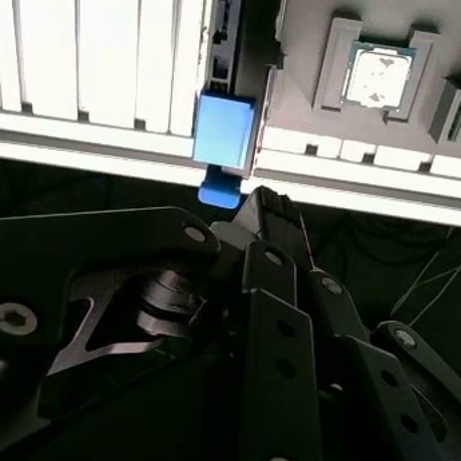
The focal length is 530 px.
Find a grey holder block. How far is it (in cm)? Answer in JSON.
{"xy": [344, 34], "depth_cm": 30.7}
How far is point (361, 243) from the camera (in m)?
1.348
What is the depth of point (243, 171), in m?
0.208
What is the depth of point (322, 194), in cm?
38.0
